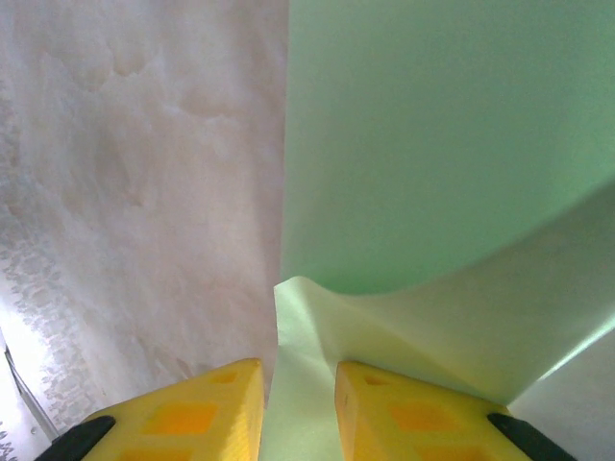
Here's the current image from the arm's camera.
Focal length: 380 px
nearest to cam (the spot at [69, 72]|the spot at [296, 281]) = The spot at [296, 281]
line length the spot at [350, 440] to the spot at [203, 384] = 33 mm
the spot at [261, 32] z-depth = 78 mm
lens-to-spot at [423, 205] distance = 67 mm
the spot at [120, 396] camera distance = 232 mm
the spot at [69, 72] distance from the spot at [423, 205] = 145 mm
